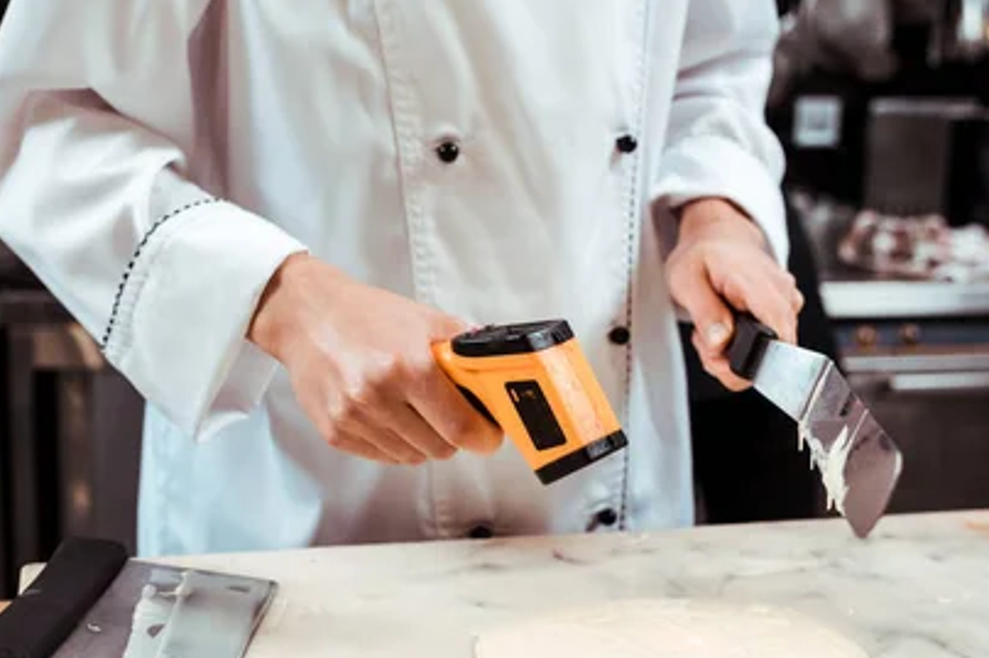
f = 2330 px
How far from the camera would you say the orange infrared thermometer at (537, 392) is?
1) 8.5 feet
2) 17.7 feet
3) 4.0 feet
Answer:
3
